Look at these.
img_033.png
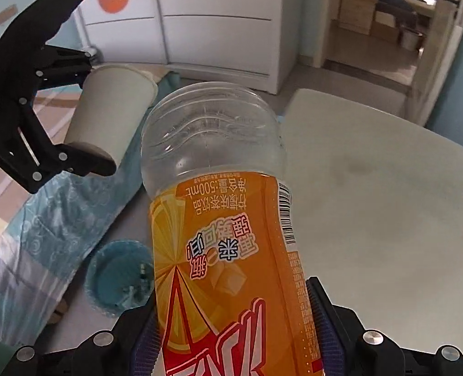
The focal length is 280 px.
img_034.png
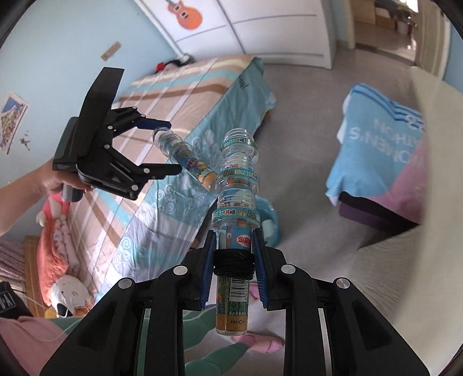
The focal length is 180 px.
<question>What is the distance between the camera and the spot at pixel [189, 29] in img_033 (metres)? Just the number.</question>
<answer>1.7</answer>
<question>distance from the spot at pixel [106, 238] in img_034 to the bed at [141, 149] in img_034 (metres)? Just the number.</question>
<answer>0.5</answer>
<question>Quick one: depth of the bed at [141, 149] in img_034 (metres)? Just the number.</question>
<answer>0.9</answer>
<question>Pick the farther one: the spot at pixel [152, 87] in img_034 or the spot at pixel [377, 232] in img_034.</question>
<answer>spot at pixel [152, 87] in img_034</answer>
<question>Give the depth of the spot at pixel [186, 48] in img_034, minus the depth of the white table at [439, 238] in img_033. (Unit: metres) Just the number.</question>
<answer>1.5</answer>
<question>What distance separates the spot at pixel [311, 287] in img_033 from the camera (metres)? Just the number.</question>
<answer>0.1</answer>
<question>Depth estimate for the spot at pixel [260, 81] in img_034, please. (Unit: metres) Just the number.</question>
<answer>0.9</answer>
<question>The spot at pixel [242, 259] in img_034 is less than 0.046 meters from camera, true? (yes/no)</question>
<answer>No.</answer>
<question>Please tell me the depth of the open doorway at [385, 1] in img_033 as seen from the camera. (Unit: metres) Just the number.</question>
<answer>2.4</answer>
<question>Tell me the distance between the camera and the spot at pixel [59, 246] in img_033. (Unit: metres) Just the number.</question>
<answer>0.8</answer>
